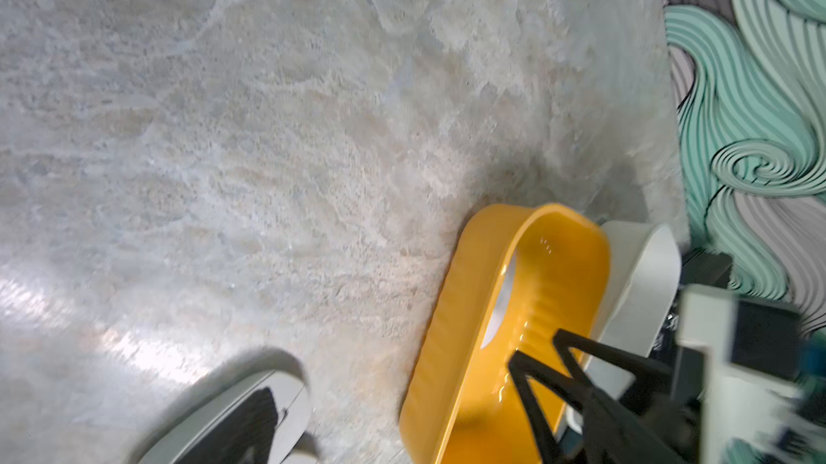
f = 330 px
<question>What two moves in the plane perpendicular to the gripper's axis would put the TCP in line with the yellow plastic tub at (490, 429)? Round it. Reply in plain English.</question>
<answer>To center the yellow plastic tub at (490, 429) on the tool axis, the gripper moves 7 cm to the right and 27 cm down.</answer>
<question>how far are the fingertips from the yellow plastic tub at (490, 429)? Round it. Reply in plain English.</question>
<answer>From the fingertips, the distance to the yellow plastic tub at (490, 429) comes to 32 cm.</answer>
